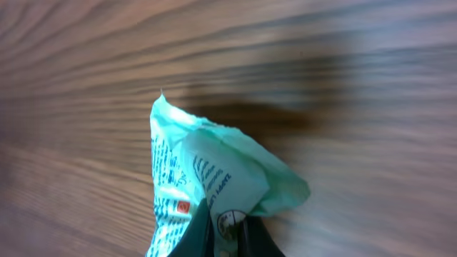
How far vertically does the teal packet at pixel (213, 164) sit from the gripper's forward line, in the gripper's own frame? 21 mm up
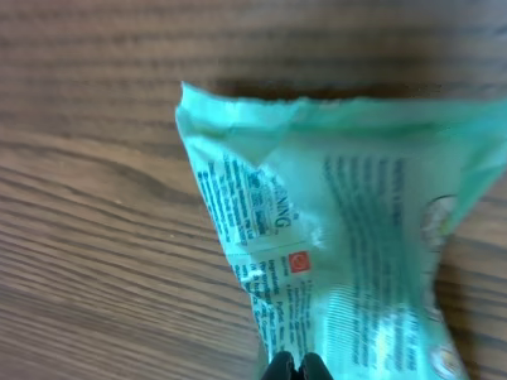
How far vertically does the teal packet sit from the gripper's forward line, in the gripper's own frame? 33 mm up
